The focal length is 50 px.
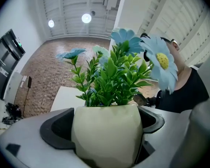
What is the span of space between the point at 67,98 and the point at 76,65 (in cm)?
126.1

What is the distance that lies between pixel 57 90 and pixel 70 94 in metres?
0.523

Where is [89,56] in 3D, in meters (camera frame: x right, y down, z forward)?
(-0.686, -1.216, 2.222)

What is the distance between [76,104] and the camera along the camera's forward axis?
1.327 m

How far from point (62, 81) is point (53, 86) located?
1.201 feet

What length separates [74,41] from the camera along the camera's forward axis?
263.4 centimetres

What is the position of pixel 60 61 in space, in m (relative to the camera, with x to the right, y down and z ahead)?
(-1.884, -0.920, 1.876)

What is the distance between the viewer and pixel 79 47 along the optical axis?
2.398 metres

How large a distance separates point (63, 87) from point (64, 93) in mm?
232

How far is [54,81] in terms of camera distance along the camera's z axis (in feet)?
4.996

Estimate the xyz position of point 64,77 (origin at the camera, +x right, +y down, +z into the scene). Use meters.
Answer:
(-1.388, -0.224, 1.657)

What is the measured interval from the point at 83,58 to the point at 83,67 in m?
0.501

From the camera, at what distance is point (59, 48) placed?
7.220 feet

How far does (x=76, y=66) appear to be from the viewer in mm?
1904

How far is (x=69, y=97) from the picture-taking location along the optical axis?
1.378 m

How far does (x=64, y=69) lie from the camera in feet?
5.821

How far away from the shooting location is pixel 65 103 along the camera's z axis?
1265 mm
